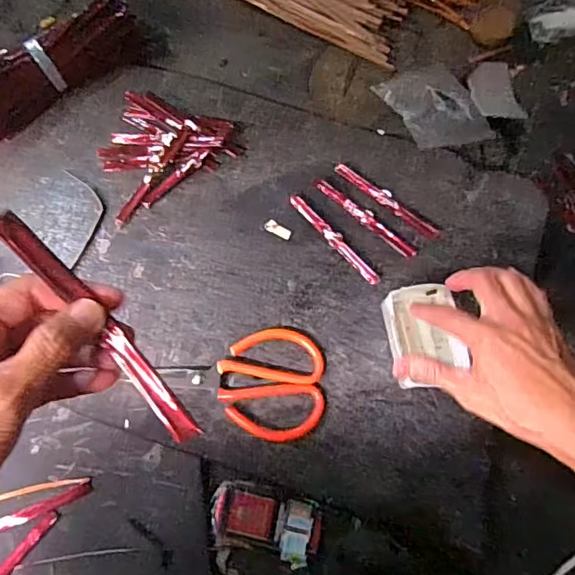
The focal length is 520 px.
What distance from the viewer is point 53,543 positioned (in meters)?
0.545

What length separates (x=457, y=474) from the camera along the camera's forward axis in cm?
56.8

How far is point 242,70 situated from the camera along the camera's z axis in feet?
2.219

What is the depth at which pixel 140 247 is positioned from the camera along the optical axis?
60.6cm

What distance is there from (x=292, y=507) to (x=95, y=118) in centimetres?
51.9

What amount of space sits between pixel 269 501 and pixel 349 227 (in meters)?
0.311

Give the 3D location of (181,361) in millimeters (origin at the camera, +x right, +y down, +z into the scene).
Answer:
(-118, 81, 578)

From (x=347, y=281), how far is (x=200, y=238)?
7.03 inches

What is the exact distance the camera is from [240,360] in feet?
1.887

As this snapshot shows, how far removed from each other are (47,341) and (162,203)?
0.396m

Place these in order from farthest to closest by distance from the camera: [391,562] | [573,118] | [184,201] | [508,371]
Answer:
[573,118]
[184,201]
[391,562]
[508,371]

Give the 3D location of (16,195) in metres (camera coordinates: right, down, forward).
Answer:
(-0.340, -0.115, 0.624)

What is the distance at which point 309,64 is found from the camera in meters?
0.689

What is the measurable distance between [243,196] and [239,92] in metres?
0.146

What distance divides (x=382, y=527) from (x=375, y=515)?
0.040ft

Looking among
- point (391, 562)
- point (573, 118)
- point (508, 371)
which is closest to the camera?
point (508, 371)

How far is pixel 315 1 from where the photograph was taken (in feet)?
2.303

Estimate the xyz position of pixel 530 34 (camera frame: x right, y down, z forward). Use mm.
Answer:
(325, -341, 706)

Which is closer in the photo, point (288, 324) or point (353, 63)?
point (288, 324)

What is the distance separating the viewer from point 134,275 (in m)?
0.597

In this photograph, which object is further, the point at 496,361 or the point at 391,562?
the point at 391,562

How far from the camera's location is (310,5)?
2.306 feet

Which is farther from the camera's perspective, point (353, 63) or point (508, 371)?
point (353, 63)
